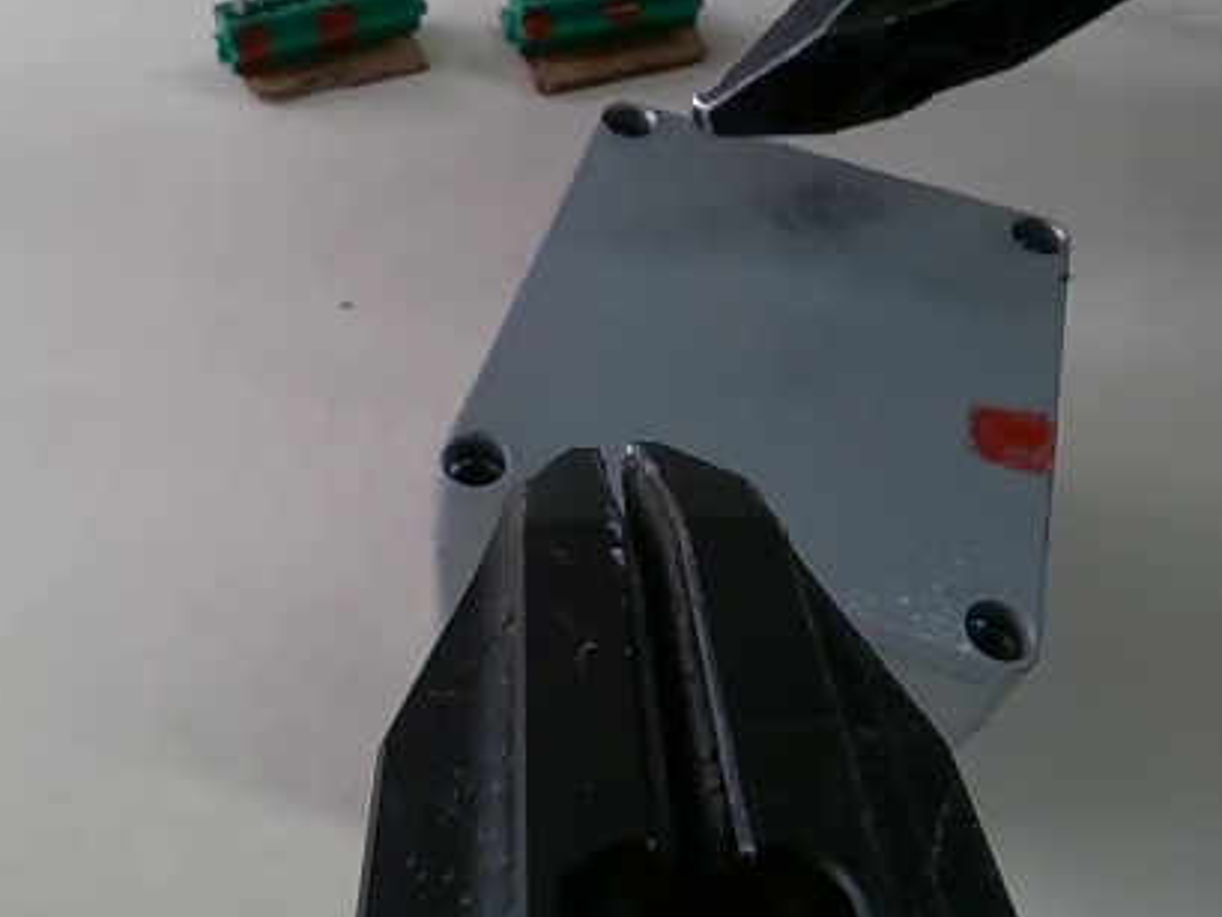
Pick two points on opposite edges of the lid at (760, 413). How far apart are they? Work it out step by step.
Real span ≈ 7.3 cm
Edges: (492, 352), (1054, 481)
Span in the image = √((1054 − 492)² + (481 − 352)²) = 577 px
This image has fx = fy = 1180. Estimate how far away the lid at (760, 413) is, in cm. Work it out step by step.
Distance from the camera = focal length × real span ÷ span in the image = 1180 × 7.3 ÷ 577 = 14.9 cm
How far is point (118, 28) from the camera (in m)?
0.278
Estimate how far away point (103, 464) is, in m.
0.205
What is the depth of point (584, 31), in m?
0.274
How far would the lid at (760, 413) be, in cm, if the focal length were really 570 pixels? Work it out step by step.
Distance from the camera = focal length × real span ÷ span in the image = 570 × 7.3 ÷ 577 = 7.2 cm
